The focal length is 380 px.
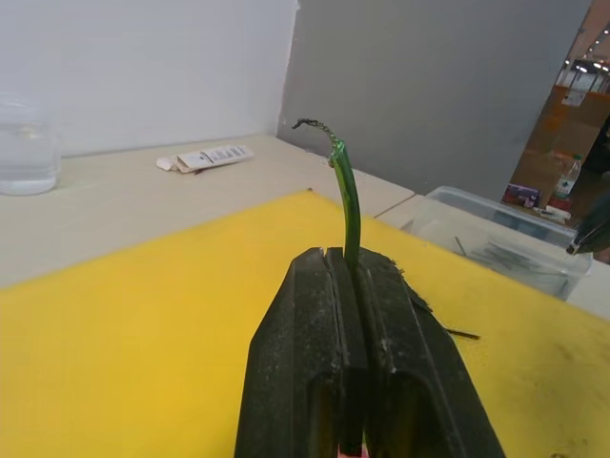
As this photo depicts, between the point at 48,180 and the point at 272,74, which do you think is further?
the point at 272,74

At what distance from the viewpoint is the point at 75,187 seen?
18.81 inches

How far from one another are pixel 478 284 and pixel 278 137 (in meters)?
0.636

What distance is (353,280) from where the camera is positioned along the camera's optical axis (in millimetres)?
77

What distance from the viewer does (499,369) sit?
295mm

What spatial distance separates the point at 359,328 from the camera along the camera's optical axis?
6.4cm

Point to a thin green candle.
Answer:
[346,205]

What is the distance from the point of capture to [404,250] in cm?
45.4

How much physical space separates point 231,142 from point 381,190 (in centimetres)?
32.8

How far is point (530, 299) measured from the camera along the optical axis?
0.405 m

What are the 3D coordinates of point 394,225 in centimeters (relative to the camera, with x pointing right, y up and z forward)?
(13.2, -0.2, 55.8)

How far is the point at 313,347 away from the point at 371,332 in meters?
0.011

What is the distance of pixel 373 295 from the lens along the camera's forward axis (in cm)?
6.8

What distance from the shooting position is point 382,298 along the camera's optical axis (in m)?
0.068

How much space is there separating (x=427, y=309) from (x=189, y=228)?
14.82 inches

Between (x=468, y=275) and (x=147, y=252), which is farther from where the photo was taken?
(x=468, y=275)

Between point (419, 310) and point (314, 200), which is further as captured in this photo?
point (314, 200)

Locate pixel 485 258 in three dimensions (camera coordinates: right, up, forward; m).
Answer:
(0.233, -0.044, 0.483)
